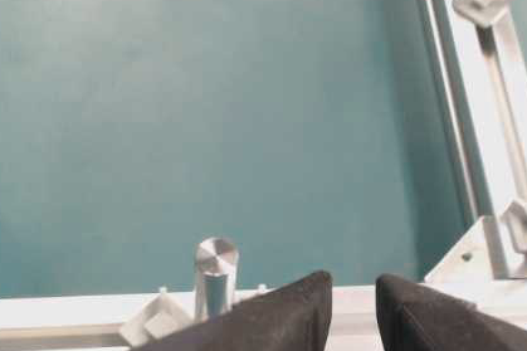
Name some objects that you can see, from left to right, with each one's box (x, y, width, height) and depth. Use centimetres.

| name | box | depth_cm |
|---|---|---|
| silver metal bracket | [118, 287, 76, 60] | 26.2 |
| silver metal rod | [195, 238, 44, 84] | 22.2 |

